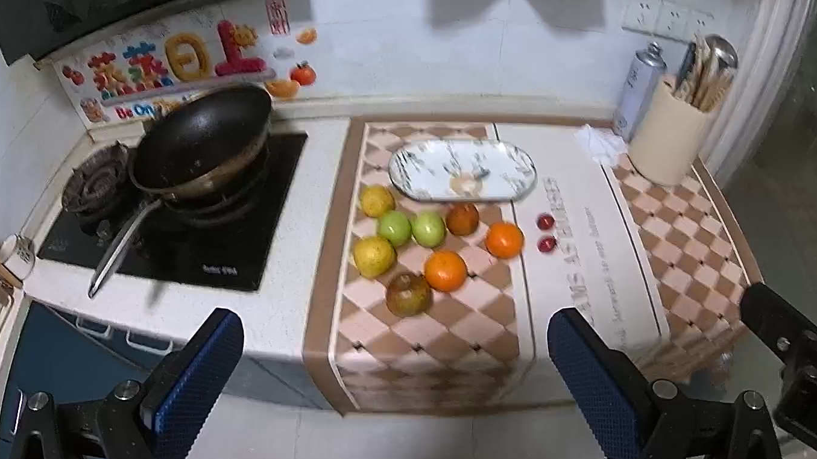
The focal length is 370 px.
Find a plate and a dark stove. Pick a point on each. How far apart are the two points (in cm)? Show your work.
Plate: at (423, 169), depth ≈ 69.2 cm
Dark stove: at (172, 250), depth ≈ 59.5 cm
Offset in the image plane ≈ 49.1 cm
Depth offset = 69.2 − 59.5 = 9.7 cm
Total distance = √(offset in the image plane² + depth offset²) = √(49.1² + 9.7²) = 50.0 cm
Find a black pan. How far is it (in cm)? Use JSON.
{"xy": [209, 139], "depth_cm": 69.9}
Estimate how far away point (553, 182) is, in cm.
66.4
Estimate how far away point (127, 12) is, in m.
0.535
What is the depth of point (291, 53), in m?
0.724
